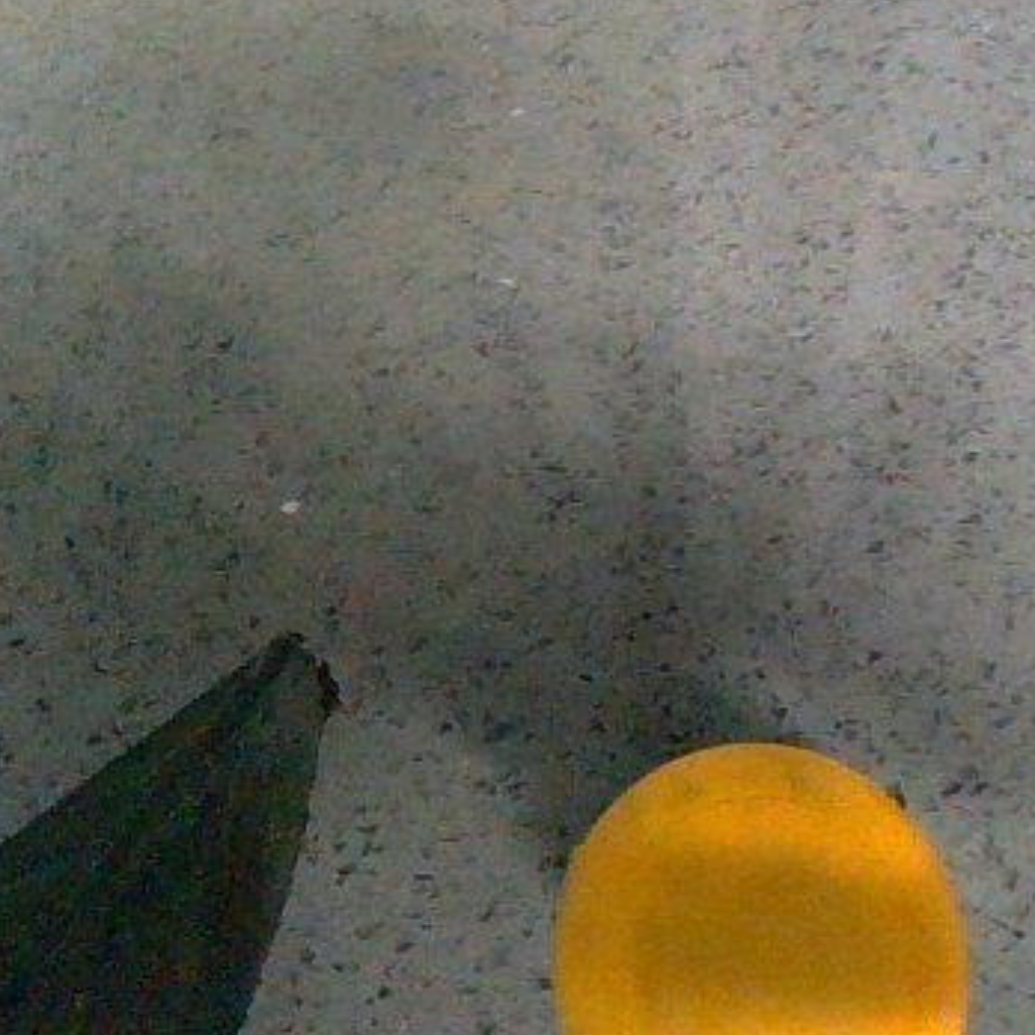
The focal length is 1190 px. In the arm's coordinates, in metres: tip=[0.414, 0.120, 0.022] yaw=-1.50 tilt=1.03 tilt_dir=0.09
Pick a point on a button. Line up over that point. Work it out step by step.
Button: pixel (759, 941)
Spot straight below the gripper: (776, 725)
Gap right in the picture: about -0.002 m
Gap up in the picture: about -0.019 m
Picture right, in the arm's axes = (cos(yaw), sin(yaw)) = (cos(-1.50), sin(-1.50)) = (0.071, -0.997)
Picture up, in the arm's axes = (-sin(yaw), cos(yaw)) = (0.997, 0.071)
Move = gap right * picture right + gap up * picture up = -0.002 * (0.071, -0.997) + (-0.019) * (0.997, 0.071) = (-0.019, 0.001) m
Goal = tip + move = (0.414, 0.120) + (-0.019, 0.001) = (0.395, 0.121) m
Distance to move = sqrt((-0.019)^2 + 0.001^2) = 0.019 m
Lined up before the move (within 0.02 m)? 0.019 < 0.02, so yes
